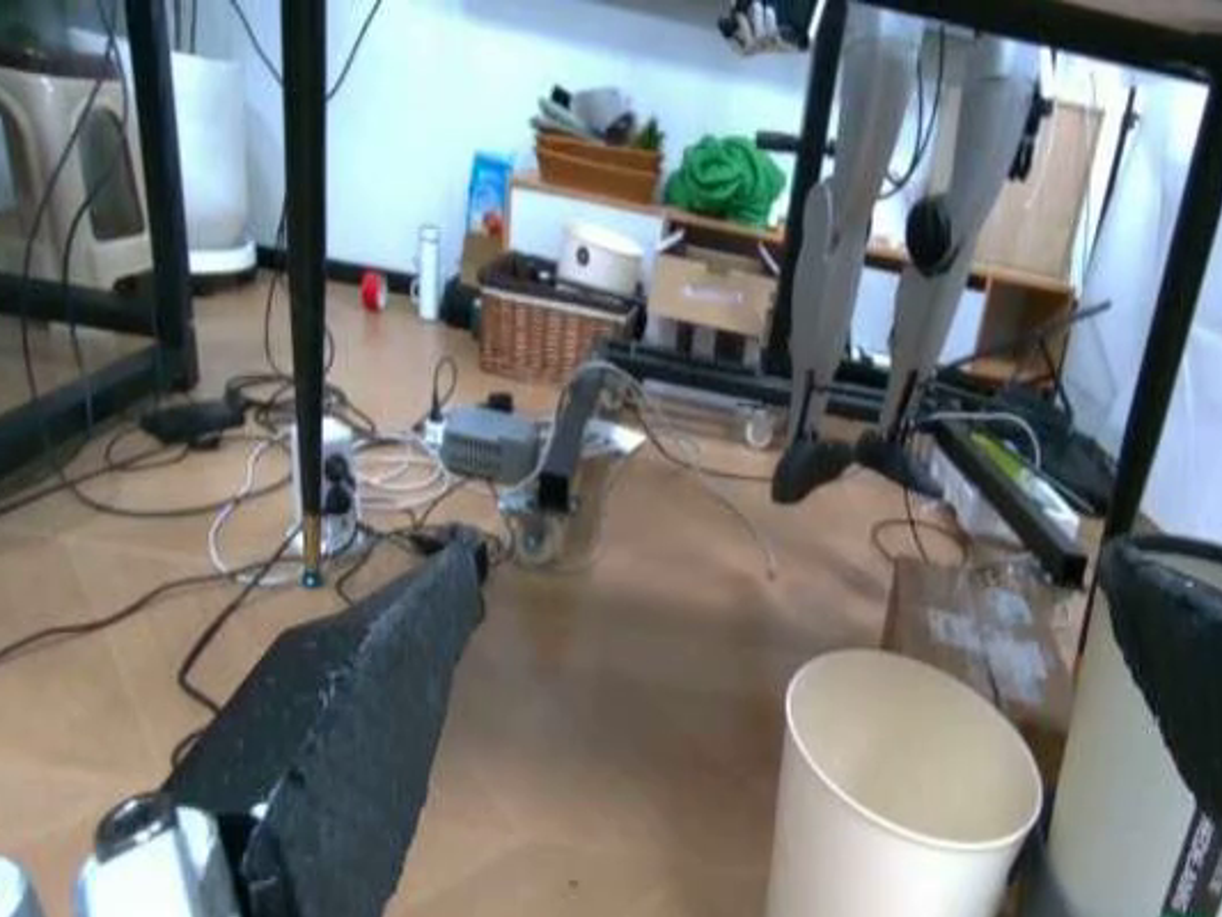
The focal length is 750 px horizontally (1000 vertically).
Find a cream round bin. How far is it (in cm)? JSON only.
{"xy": [911, 789], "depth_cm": 76.4}
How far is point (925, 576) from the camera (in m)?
1.06
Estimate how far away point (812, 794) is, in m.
0.61
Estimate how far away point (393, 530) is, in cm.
135.3
